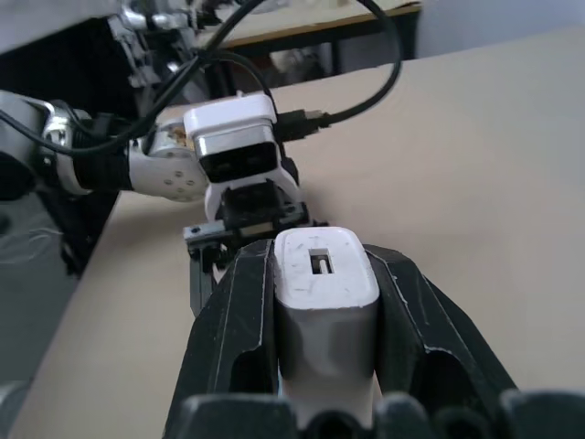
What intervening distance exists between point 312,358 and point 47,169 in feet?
0.95

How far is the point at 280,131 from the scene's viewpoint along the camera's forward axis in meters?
0.21

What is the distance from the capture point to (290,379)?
0.256 feet

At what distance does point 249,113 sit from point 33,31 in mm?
765

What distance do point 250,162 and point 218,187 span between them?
3.7cm

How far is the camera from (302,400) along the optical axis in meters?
0.08

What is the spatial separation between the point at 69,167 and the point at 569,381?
0.35 m

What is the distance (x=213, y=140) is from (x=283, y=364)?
0.14m

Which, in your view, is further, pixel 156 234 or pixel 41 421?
pixel 156 234

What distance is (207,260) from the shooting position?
219 millimetres

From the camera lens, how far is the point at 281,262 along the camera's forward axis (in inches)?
3.21

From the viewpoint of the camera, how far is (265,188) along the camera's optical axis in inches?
9.55

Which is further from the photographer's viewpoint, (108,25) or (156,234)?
(108,25)

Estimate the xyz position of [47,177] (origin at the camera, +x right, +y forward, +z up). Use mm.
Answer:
(-192, 285, 33)

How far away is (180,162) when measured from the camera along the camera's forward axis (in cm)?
28.8

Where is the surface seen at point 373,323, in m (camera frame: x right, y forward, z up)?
(0.017, 0.073, -0.021)

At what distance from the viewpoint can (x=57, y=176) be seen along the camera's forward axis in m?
0.28

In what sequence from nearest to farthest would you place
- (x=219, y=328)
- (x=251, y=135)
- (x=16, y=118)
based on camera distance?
(x=219, y=328), (x=251, y=135), (x=16, y=118)

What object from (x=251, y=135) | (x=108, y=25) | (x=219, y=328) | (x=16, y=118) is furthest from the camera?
(x=108, y=25)

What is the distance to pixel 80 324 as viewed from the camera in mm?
257

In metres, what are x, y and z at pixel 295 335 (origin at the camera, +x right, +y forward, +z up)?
(0.002, 0.072, -0.023)

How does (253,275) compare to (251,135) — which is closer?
(253,275)

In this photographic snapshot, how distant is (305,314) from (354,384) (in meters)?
0.02
